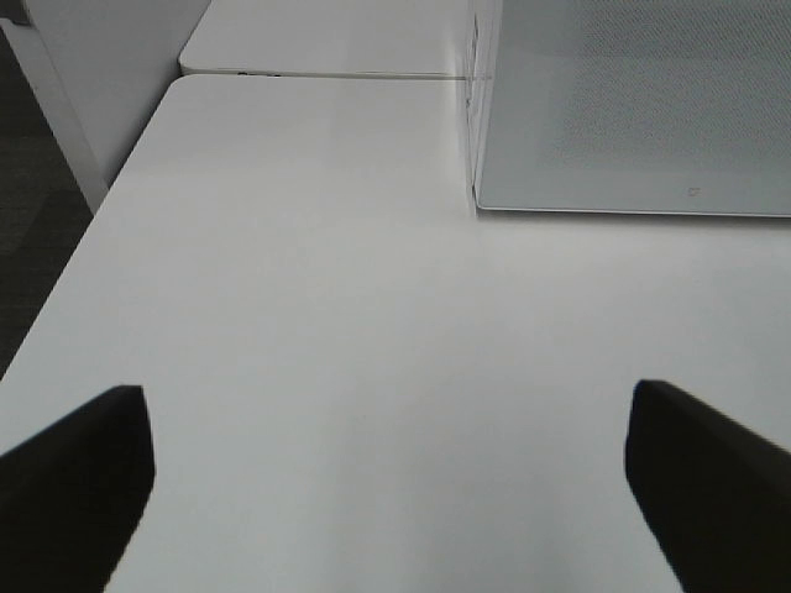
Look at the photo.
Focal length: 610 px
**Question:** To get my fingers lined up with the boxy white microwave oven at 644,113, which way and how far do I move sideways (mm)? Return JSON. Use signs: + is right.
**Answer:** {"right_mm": 179}

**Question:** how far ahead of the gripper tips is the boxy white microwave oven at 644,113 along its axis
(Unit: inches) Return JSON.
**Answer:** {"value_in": 13.1}

